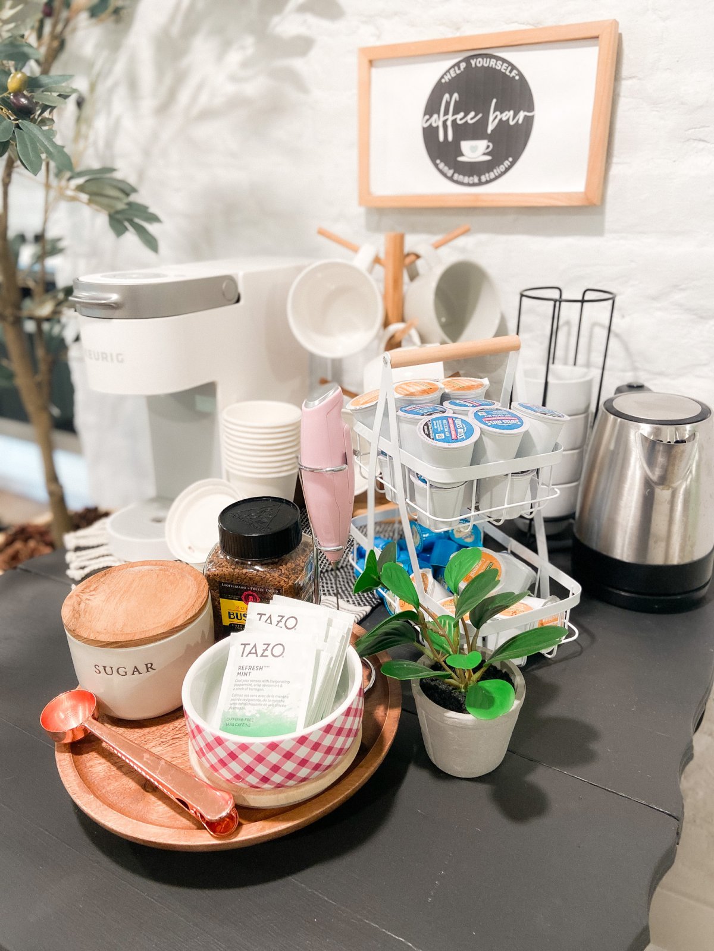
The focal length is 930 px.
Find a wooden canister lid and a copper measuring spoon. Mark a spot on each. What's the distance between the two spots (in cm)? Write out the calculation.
Wooden canister lid: pixel (134, 603), depth ≈ 78.5 cm
Copper measuring spoon: pixel (147, 763), depth ≈ 71.0 cm
Gap across the image ≈ 11.5 cm
Depth gap = 78.5 − 71.0 = 7.5 cm
Total distance = √(gap across the image² + depth gap²) = √(11.5² + 7.5²) = 13.7 cm
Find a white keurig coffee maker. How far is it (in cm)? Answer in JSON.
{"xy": [188, 366], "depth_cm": 107.1}
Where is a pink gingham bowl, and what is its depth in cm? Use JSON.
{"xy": [274, 749], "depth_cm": 66.1}
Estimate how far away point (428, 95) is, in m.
1.167
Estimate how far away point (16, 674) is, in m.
0.879
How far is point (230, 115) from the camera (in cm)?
136.1
